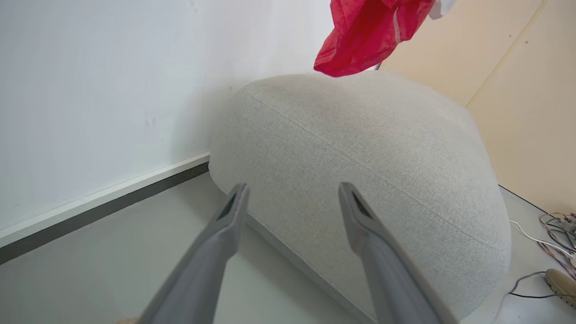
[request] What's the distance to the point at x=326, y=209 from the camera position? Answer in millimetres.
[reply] 343 mm from the camera.
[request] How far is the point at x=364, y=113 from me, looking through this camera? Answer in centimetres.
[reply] The depth is 40.0 cm.
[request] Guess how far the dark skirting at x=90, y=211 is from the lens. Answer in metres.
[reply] I'd estimate 0.431 m.
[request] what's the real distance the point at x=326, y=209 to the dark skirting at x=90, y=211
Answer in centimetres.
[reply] I'd say 47.1 cm.
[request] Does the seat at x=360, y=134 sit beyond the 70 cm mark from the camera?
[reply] No.
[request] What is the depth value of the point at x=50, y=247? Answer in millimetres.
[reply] Roughly 387 mm.
